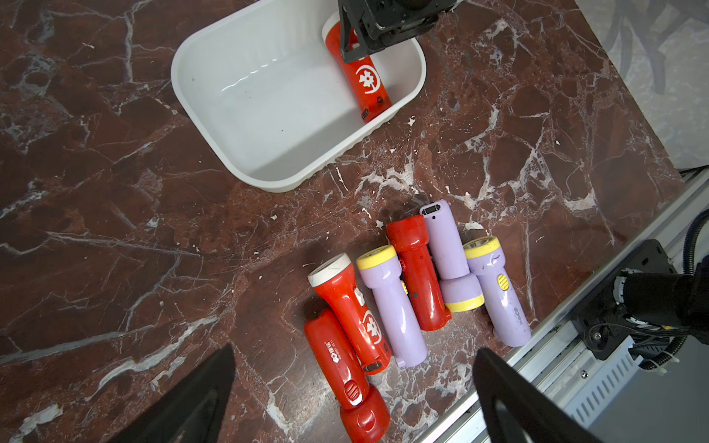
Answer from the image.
[request] Would a 8 cm advance of the TCP along its approach vector fall short of the red flashlight at 407,233? (Y/N)
[reply] Y
[request] Need to know: does aligning with the red flashlight at 407,233 require a leftward move of the jaws? (Y/N)
[reply] N
[request] What's the distance to the shallow white plastic tub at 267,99 from the camera position? Measure in centimetres.
[reply] 30.3
[request] what sideways move puts the gripper in line with the shallow white plastic tub? Measure in centimetres.
[reply] left: 10.4
